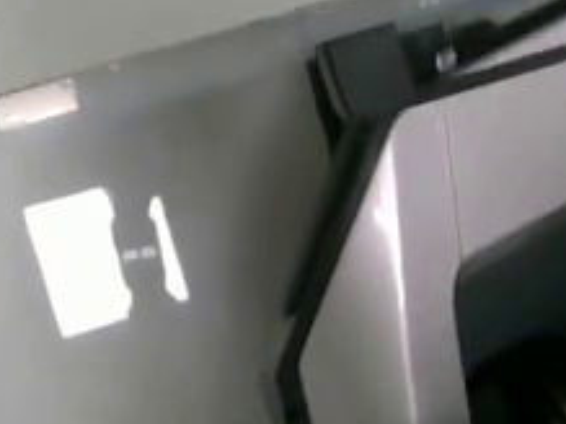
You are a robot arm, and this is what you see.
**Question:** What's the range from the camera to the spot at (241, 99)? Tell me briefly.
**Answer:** Looking through the camera, the spot at (241, 99) is about 59.0 centimeters away.

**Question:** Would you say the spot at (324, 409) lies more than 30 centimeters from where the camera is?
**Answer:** yes

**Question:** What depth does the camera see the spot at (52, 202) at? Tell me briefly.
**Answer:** In this image, the depth of the spot at (52, 202) is roughly 57.6 centimeters.

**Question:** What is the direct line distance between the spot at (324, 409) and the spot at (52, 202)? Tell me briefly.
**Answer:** The Euclidean distance from the spot at (324, 409) to the spot at (52, 202) measures 23.4 centimeters.

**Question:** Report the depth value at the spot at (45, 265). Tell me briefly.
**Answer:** The estimated depth of the spot at (45, 265) from the camera is 58.3 centimeters.

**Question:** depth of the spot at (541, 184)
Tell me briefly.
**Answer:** The camera sees the spot at (541, 184) at a depth of 47.1 centimeters.

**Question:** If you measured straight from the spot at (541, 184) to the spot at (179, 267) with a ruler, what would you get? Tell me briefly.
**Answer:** The distance separating the spot at (541, 184) and the spot at (179, 267) is roughly 25.6 centimeters.

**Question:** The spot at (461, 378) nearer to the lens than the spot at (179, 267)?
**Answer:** yes

